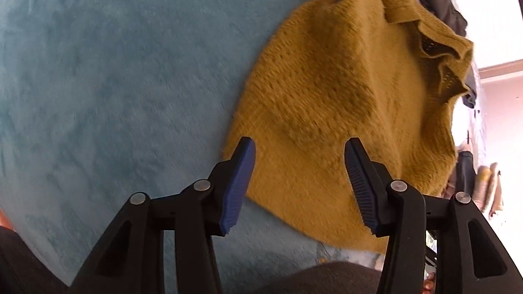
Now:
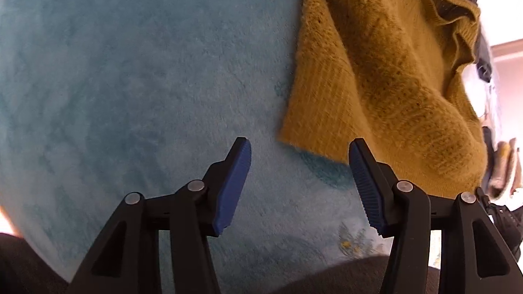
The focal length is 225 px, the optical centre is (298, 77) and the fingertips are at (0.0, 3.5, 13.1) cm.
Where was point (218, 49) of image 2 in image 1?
[213, 86]
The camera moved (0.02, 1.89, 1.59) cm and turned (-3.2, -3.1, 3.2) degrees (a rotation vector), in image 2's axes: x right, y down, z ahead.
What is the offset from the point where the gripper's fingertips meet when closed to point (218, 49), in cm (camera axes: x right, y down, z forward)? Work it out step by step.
Match in image 1: (213, 86)
Lens distortion: small
Without the rotation = (213, 86) rotated by (3.2, 3.1, -3.2) degrees = (227, 78)
Parallax in y = 78 - 49 = 29 px
Pixels from centre = 78 - 77 = 1 px
Depth = (focal length * move down - pixels from centre * move ahead) / parallax = (225 * 1.89 - 1 * 1.59) / 29 = (425.25 - 1.59) / 29 = 423.66 / 29 = 14.6 cm
Right of the camera ~ -5.5 cm
Down from the camera ~ -1.9 cm
Offset = (right, down, depth) - fingertips = (-5.5, -1.9, 14.6) - (0.0, 3.5, 13.1) = (-5.5, -5.4, 1.5) cm
Would closing now pinch that exact spot? no
